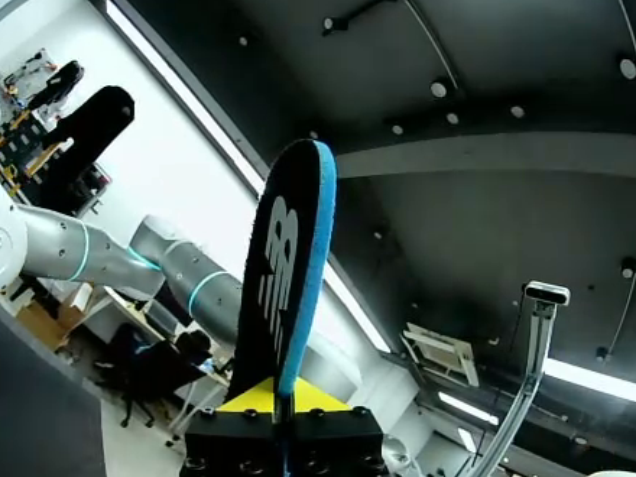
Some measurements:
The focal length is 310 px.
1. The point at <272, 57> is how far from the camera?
2.79 metres.
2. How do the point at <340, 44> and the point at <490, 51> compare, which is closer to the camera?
The point at <490, 51> is closer to the camera.
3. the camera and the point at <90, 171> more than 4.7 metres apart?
No
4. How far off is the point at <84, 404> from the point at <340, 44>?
It comes to 2.84 metres.
